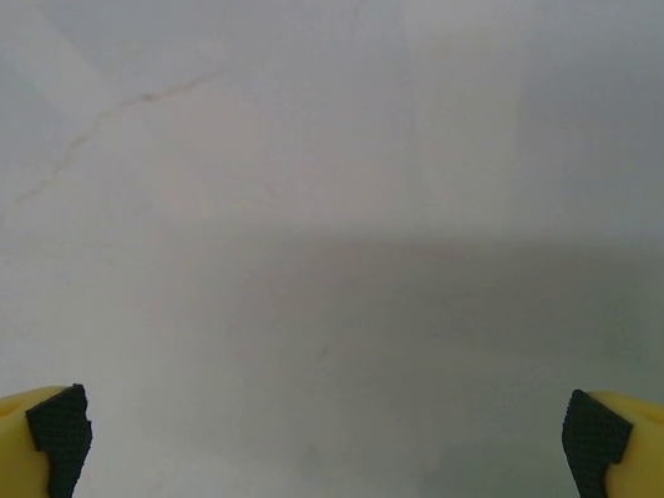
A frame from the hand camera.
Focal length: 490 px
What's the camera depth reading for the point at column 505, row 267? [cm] Approx. 16.6 cm.
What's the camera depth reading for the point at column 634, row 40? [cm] Approx. 19.2 cm.
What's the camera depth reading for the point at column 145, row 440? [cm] Approx. 17.0 cm.
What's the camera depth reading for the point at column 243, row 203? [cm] Approx. 20.3 cm.
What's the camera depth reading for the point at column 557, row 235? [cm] Approx. 16.7 cm.
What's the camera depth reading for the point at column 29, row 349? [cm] Approx. 19.7 cm.
